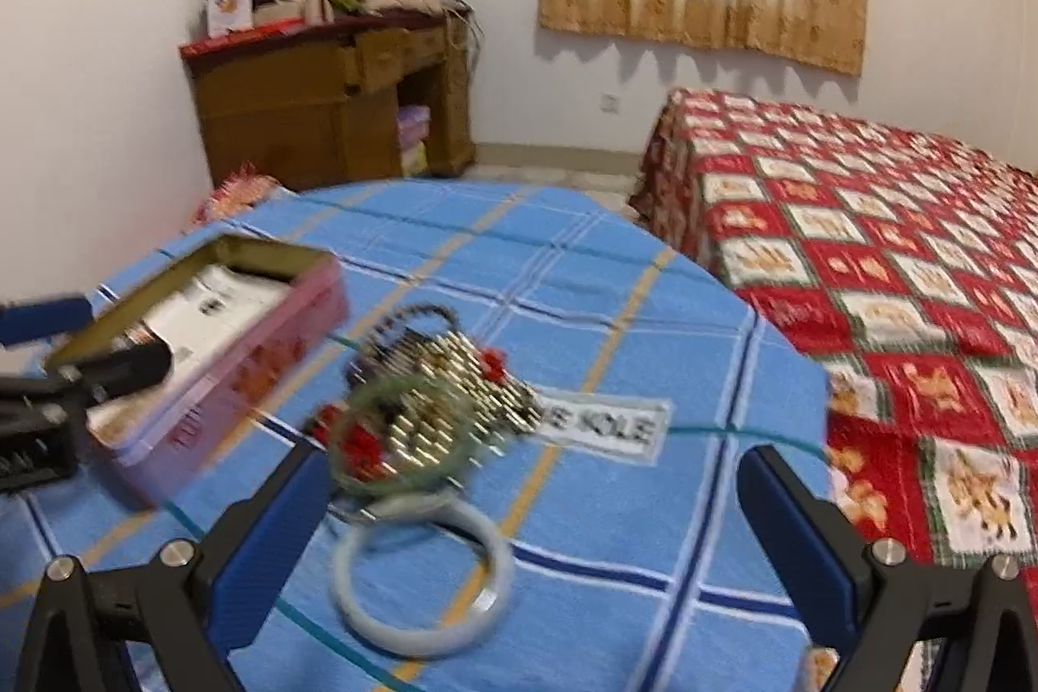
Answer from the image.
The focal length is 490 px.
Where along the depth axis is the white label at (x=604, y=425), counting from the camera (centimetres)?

23.4 cm from the camera.

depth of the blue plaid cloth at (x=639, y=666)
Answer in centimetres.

Estimated at 12.8 cm.

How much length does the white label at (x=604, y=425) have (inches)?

2.5 in, roughly.

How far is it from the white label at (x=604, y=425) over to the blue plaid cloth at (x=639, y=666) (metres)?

Approximately 0.123 m.

